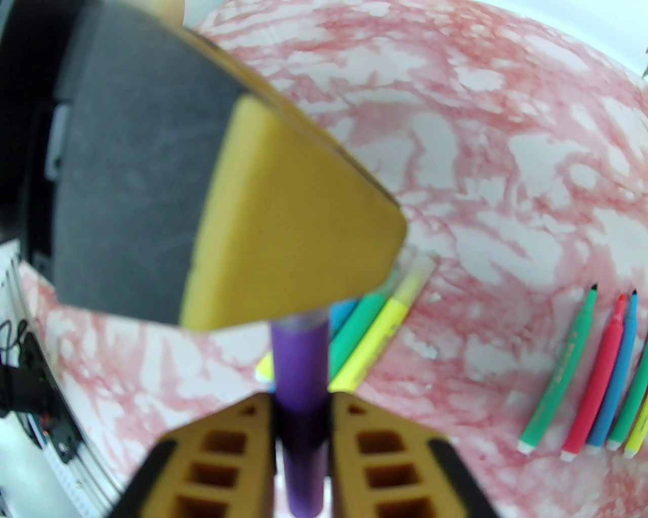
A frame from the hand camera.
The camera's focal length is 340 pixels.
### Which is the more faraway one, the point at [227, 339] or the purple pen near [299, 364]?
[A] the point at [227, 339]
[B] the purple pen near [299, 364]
A

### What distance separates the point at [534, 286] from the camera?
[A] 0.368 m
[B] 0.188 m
B

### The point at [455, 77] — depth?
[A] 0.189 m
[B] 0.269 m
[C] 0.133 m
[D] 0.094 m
B

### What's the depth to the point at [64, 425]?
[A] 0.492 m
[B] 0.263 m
B

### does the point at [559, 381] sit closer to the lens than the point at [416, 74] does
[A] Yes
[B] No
A

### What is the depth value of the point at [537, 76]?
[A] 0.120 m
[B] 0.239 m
B

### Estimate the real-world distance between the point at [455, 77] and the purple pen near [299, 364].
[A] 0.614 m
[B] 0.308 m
B

